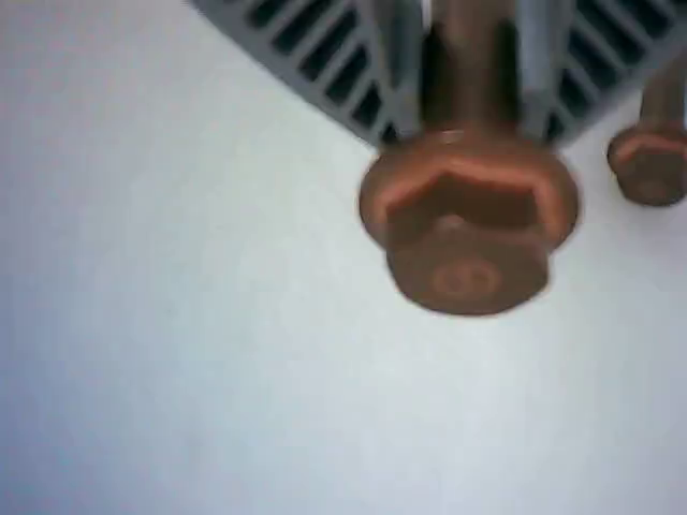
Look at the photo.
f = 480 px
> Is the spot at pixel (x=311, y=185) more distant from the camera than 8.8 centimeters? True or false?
true
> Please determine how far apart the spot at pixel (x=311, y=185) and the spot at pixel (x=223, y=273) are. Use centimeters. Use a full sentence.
The distance separating the spot at pixel (x=311, y=185) and the spot at pixel (x=223, y=273) is roughly 6.2 centimeters.
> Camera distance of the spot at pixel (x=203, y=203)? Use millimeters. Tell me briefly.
The depth of the spot at pixel (x=203, y=203) is 222 millimeters.
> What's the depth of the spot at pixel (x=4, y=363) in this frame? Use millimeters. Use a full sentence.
In this image, the depth of the spot at pixel (x=4, y=363) is roughly 274 millimeters.
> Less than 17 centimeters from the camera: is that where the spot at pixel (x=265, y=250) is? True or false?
false
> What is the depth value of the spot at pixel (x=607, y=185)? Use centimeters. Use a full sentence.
In camera coordinates, the spot at pixel (x=607, y=185) has a depth of 18.5 centimeters.
